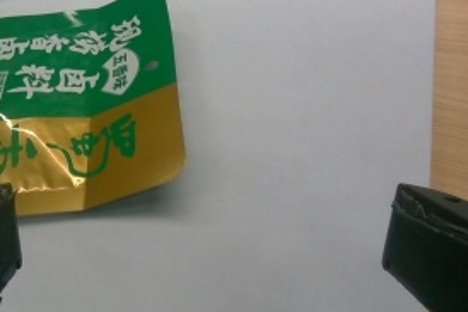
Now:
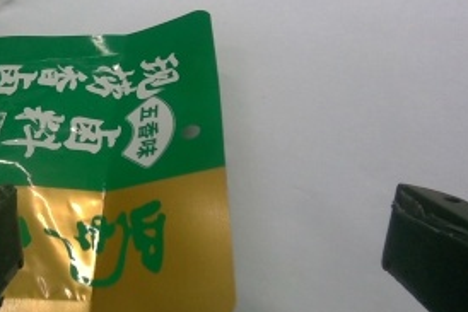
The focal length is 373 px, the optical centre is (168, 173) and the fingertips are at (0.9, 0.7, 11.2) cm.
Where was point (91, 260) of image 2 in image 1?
[83, 161]
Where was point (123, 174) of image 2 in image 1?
[103, 102]
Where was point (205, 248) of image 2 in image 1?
[165, 133]
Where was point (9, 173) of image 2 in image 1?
[15, 111]
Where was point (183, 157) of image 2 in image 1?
[146, 82]
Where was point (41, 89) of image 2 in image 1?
[34, 52]
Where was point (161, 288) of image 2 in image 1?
[135, 164]
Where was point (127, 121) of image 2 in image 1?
[104, 67]
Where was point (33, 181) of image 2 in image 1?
[35, 115]
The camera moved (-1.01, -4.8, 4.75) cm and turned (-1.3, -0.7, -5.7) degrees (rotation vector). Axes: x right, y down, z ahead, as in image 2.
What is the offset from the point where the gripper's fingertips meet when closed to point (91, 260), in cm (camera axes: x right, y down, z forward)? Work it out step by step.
Same point in image 1: (83, 161)
Lens distortion: small
With the camera's turn undone = (83, 161) rotated by (1.3, 0.7, 5.7) degrees = (90, 144)
Shift in y = 144 − 260 = -116 px
Pixels from centre = 144 − 173 = -29 px
Depth = (focal length × move down − pixels from centre × move ahead) / shift = (373 × (-4.8) − (-29) × 4.75) / (-116) = (-1790.4 − (-137.75)) / (-116) = -1652.65 / (-116) = 14.2 cm
Right of the camera = (x − centre x) × depth / focal length = (91 − 168) × 14.2 / 373 = -2.9 cm
Down from the camera = (y − centre y) × depth / focal length = (260 − 173) × 14.2 / 373 = 3.3 cm
From the fingertips = (right, down, depth) − fingertips = (-2.9, 3.3, 14.2) − (0.9, 0.7, 11.2) = (-3.8, 2.6, 3.0) cm
Would closing now pinch that exact spot? no
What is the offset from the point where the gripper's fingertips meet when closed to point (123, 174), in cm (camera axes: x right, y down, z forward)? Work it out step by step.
Same point in image 1: (103, 102)
Lens distortion: small
With the camera's turn undone = (103, 102) rotated by (1.3, 0.7, 5.7) degrees = (115, 87)
Shift in y = 87 − 174 = -87 px
Pixels from centre = 87 − 173 = -86 px
Depth = (focal length × move down − pixels from centre × move ahead) / shift = (373 × (-4.8) − (-86) × 4.75) / (-87) = (-1790.4 − (-408.5)) / (-87) = -1381.9 / (-87) = 15.9 cm
Right of the camera = (x − centre x) × depth / focal length = (123 − 168) × 15.9 / 373 = -1.9 cm
Down from the camera = (y − centre y) × depth / focal length = (174 − 173) × 15.9 / 373 = 0.0 cm
From the fingertips = (right, down, depth) − fingertips = (-1.9, 0.0, 15.9) − (0.9, 0.7, 11.2) = (-2.8, -0.7, 4.7) cm
Would closing now pinch that exact spot? no
